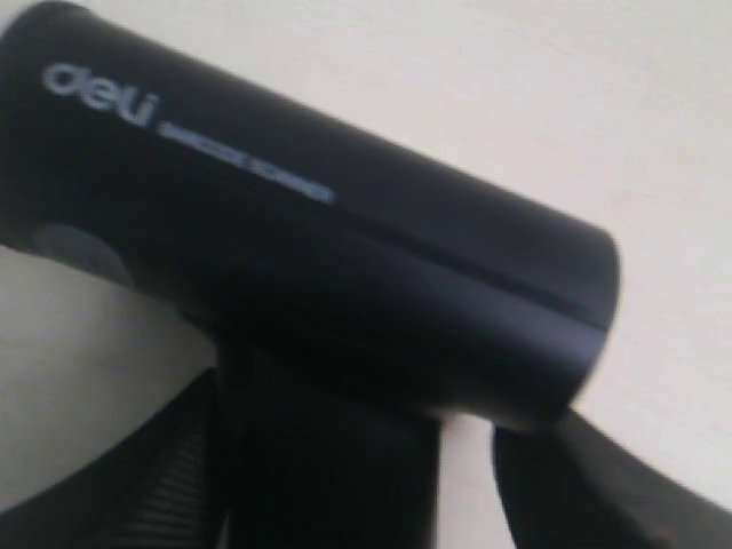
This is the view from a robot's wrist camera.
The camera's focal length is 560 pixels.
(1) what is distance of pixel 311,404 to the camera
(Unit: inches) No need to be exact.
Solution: 4
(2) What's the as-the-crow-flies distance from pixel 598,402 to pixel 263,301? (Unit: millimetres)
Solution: 105
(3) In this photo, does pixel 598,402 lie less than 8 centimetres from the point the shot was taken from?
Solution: nope
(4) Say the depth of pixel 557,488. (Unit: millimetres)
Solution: 86
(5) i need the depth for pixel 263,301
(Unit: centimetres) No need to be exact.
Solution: 8
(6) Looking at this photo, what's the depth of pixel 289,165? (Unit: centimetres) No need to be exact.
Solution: 8
